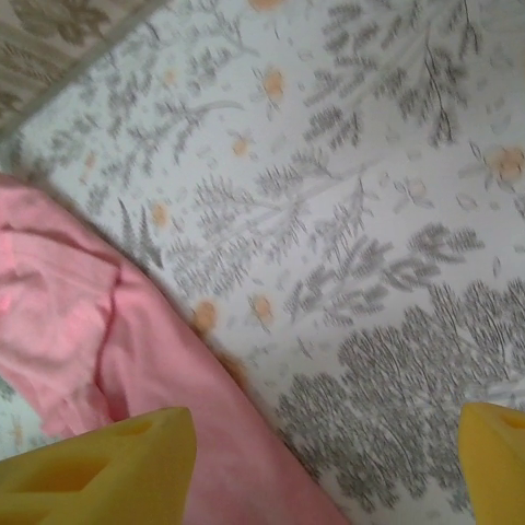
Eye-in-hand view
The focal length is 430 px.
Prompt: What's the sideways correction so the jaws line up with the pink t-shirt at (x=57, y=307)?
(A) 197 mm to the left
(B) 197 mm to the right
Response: (A) 197 mm to the left

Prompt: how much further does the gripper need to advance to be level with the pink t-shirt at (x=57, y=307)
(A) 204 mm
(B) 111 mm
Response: (A) 204 mm

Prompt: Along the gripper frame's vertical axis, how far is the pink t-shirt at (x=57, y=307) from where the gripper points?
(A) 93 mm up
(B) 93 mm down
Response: (B) 93 mm down

